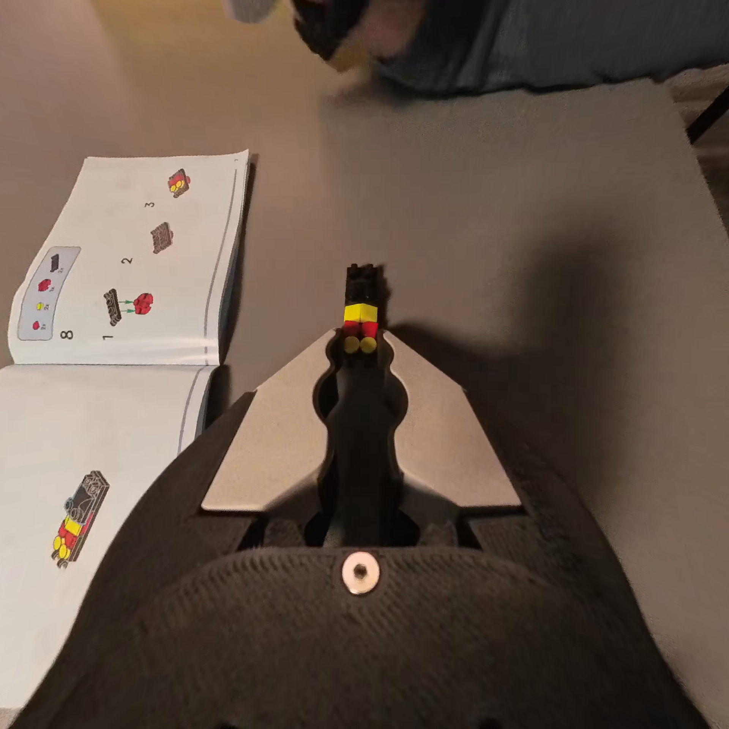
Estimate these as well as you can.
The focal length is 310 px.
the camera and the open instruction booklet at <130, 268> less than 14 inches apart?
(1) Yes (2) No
(1)
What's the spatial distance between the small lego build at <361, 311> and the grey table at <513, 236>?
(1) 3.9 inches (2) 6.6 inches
(1)
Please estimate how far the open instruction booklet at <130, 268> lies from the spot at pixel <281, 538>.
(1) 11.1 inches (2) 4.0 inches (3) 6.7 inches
(3)
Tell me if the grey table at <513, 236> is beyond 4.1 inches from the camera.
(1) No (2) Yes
(2)
